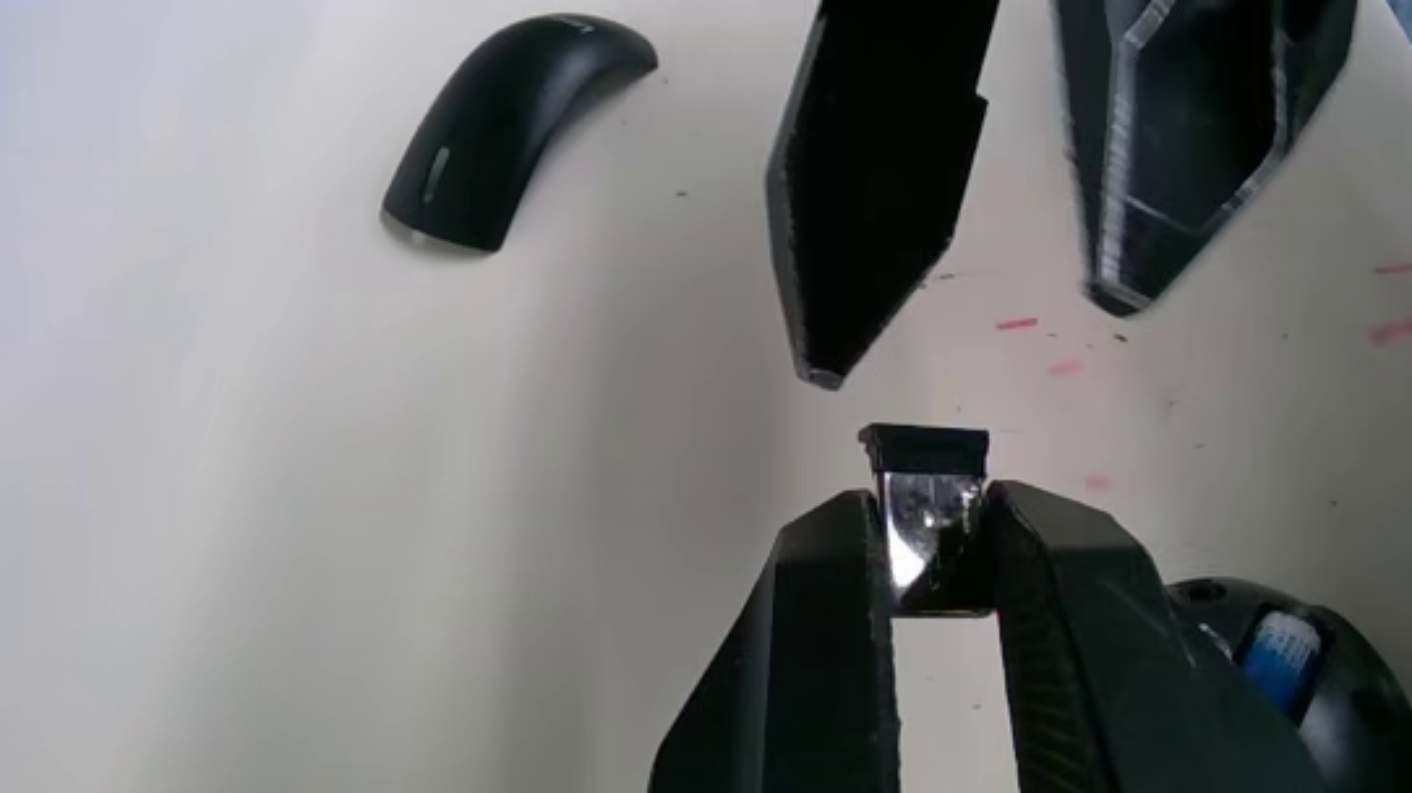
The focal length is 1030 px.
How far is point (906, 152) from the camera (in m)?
0.157
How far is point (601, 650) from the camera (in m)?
0.255
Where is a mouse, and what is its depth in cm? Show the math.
Location: (531, 79)
Endpoints: (414, 231), (598, 18)
Apparent span = √((598 - 414)² + (231 - 18)²) = 281 px
Physical span ≈ 10.3 cm
Depth = focal length × physical span / apparent span = 1030 × 10.3 / 281 = 37.8 cm
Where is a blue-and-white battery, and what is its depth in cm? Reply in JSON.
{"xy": [1285, 653], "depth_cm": 19.7}
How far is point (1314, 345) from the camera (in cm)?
26.1
